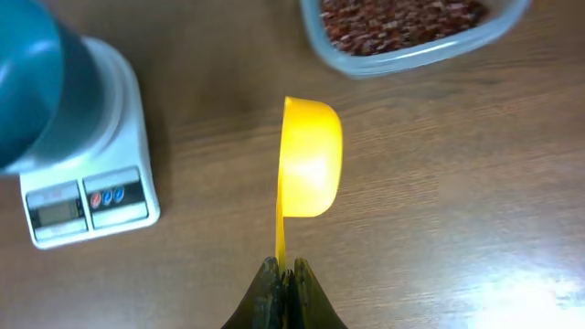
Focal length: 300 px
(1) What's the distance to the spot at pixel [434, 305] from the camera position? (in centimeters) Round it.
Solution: 27
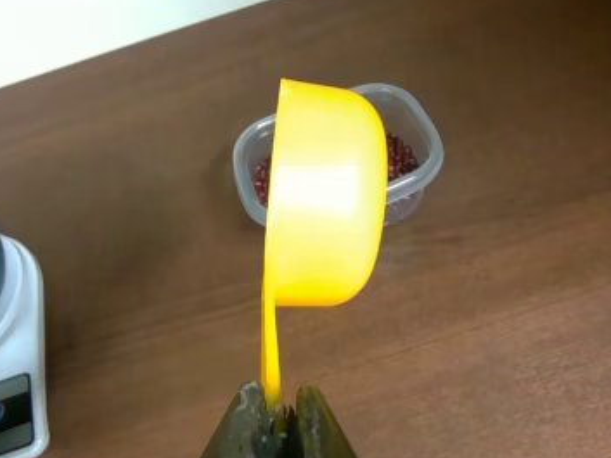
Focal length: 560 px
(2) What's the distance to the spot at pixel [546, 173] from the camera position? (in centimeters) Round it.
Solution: 49
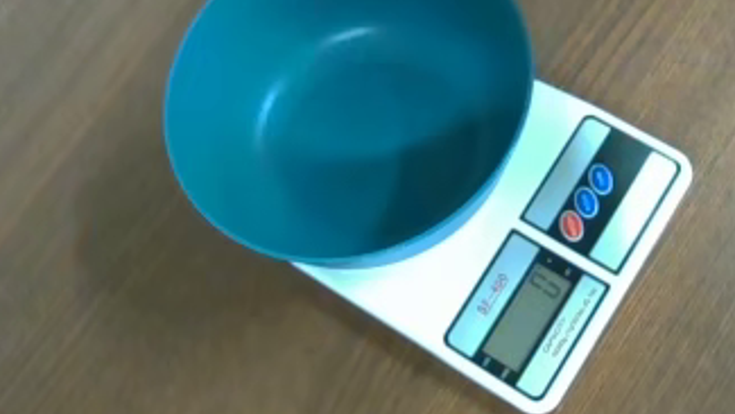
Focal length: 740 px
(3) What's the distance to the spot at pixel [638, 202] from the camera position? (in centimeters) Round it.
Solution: 36
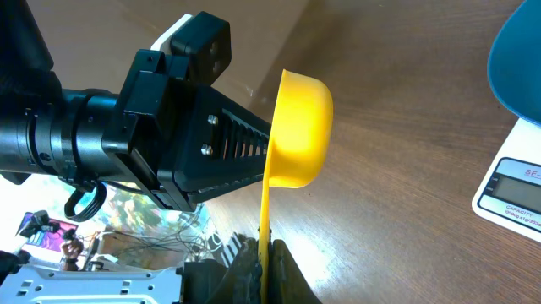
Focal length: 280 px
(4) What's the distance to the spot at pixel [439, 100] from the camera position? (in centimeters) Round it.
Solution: 38
